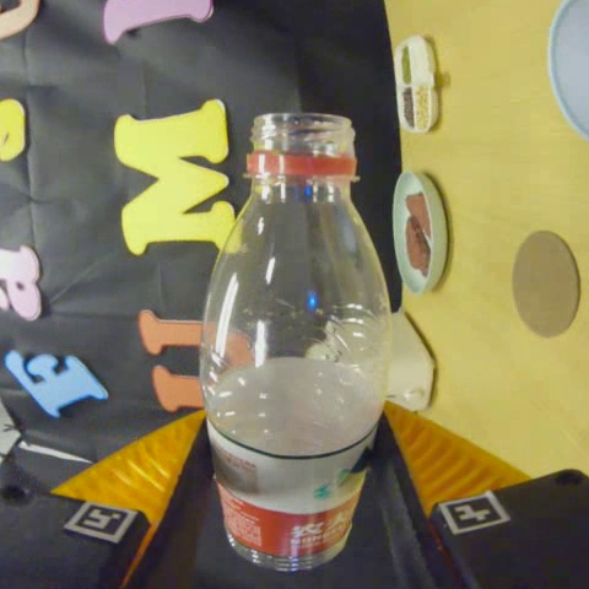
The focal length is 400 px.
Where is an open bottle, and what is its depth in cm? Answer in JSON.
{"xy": [296, 344], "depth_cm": 10.0}
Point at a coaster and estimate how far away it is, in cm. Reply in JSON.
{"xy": [546, 284], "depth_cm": 32.4}
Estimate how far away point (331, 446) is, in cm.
10.3
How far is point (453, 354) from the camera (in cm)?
53.7
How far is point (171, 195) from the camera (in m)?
0.873
